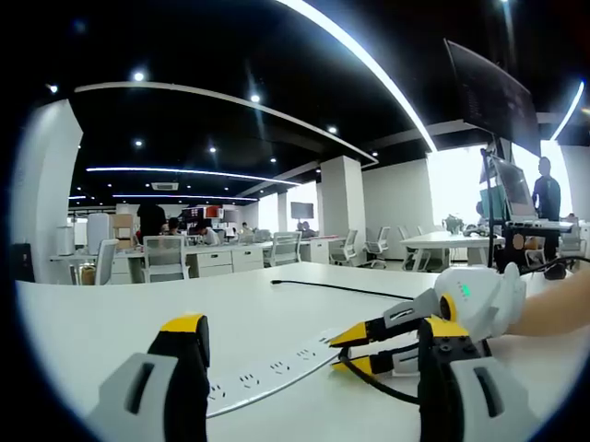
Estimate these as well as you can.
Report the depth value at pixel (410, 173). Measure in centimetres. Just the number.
466
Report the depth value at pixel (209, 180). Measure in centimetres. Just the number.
534
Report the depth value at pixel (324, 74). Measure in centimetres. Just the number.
209
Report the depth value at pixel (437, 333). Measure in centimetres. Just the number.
8
